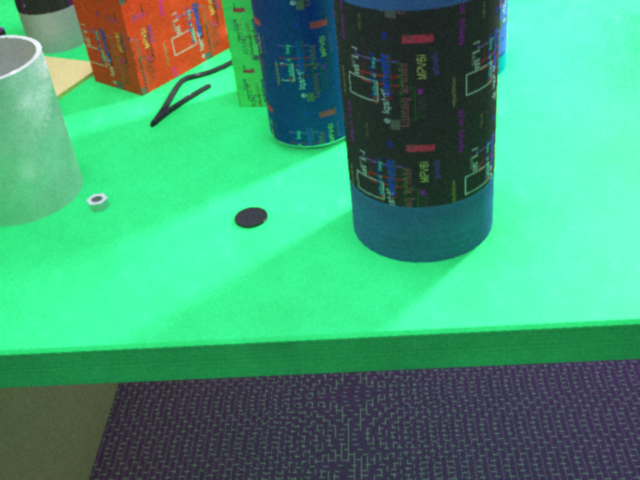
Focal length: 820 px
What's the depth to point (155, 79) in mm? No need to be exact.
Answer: ~712 mm
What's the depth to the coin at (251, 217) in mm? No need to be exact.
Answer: ~538 mm
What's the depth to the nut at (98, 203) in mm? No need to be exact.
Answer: ~562 mm
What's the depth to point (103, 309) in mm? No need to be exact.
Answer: ~480 mm
